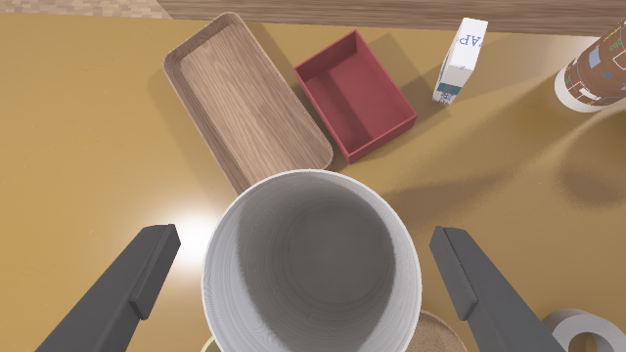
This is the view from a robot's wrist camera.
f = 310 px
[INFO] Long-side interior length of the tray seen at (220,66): 212 mm
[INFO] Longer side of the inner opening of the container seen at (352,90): 102 mm
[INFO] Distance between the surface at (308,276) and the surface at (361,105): 181 mm
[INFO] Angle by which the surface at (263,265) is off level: 88 deg
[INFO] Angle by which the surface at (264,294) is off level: 88 deg
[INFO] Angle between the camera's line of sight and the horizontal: 76 deg
